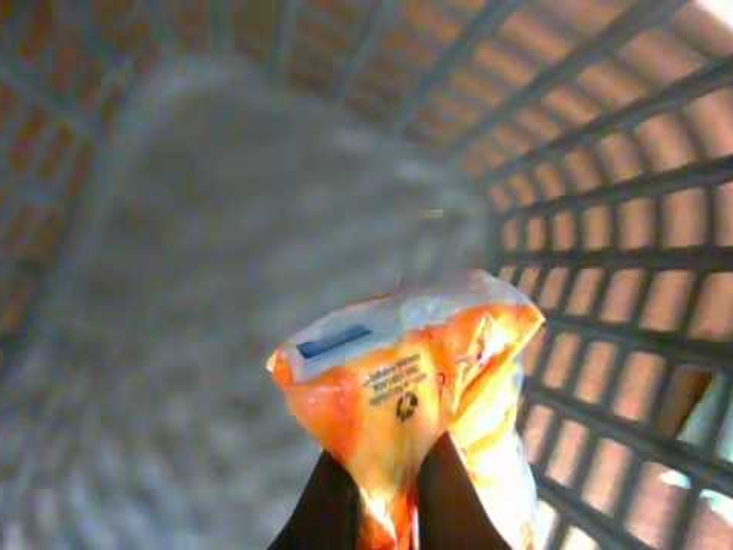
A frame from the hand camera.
From this vantage point, how far off is the surface at <26, 292>, in cm? In this image, the depth of the surface at <26, 292> is roughly 24.7 cm.
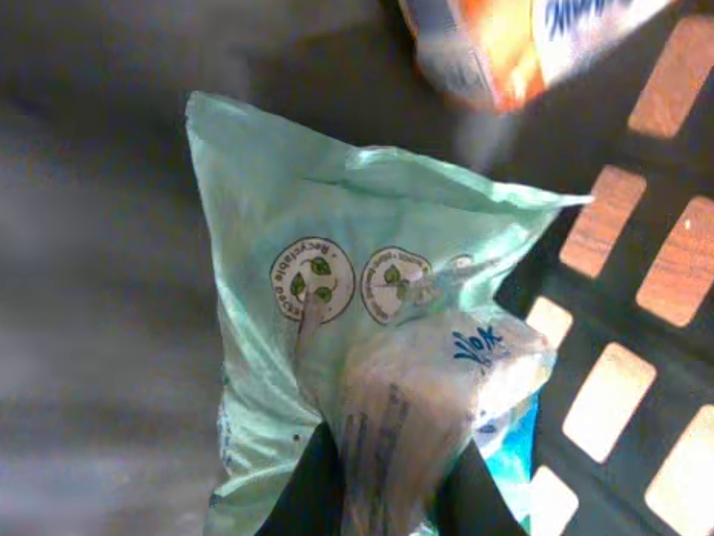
From this vantage point, how far off is the orange-and-white pack at <518, 39>, in cm? In this image, the depth of the orange-and-white pack at <518, 39> is roughly 8.6 cm.
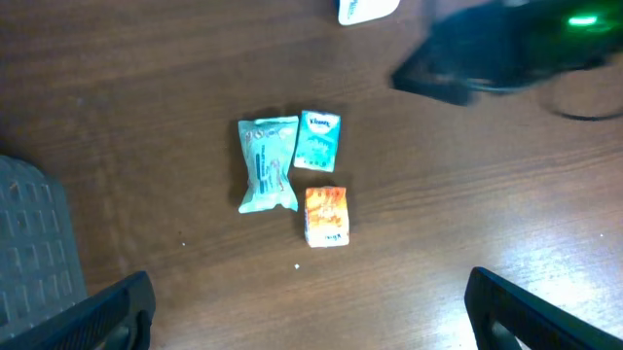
From this vantage point, how far off is the teal box at <318, 141>, in cm? In this image, the depth of the teal box at <318, 141> is roughly 40.9 cm.
